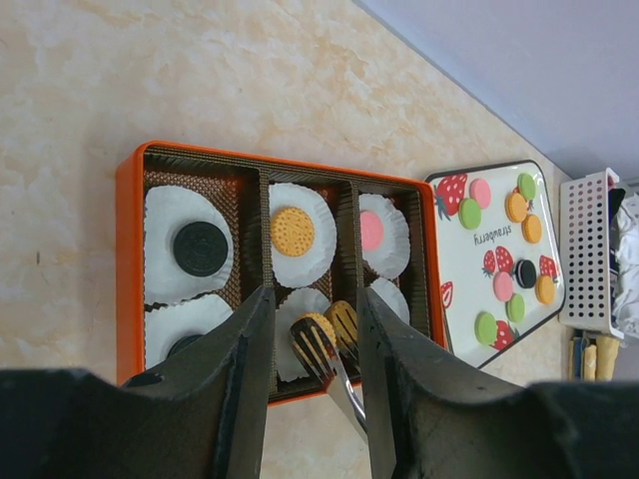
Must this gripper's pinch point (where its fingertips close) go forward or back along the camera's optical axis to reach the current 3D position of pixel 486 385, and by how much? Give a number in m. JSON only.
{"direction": "back", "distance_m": 0.079}

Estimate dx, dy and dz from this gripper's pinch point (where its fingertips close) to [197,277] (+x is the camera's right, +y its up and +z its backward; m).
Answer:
(-0.100, -0.012, -0.207)

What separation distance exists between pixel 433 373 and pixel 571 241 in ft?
2.706

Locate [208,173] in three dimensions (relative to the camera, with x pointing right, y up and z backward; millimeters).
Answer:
(-94, 56, -364)

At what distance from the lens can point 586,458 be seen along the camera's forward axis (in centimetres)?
3.0

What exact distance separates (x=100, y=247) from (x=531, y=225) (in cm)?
65.6

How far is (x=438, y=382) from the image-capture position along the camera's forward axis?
2.81 inches

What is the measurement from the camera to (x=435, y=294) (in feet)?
1.576

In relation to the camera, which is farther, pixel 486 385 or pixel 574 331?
pixel 574 331

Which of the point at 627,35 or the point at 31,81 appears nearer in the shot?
the point at 31,81

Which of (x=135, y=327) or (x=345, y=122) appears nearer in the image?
(x=135, y=327)

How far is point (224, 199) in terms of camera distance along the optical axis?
0.381m

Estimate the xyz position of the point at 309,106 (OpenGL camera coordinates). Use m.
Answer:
(-0.012, 0.143, -0.464)

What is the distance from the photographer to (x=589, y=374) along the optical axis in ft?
2.405

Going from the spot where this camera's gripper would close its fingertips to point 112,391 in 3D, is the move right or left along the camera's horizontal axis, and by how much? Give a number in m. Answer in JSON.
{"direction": "left", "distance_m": 0.017}

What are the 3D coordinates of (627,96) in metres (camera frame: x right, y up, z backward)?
(0.465, 0.217, -0.650)

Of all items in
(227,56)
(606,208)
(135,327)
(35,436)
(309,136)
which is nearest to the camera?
(35,436)

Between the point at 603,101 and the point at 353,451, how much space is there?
63.4 cm

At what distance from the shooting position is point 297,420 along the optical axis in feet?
1.353

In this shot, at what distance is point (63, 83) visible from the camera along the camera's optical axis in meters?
0.318

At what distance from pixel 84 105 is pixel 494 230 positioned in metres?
0.564

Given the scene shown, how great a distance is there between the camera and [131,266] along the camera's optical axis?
11.66 inches

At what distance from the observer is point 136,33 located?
35.6 cm

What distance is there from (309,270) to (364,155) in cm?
16.8

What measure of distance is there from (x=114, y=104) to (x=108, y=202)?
0.261 feet

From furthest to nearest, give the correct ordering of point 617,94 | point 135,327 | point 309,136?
point 617,94 > point 309,136 > point 135,327

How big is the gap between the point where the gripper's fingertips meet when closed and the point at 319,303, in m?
0.280
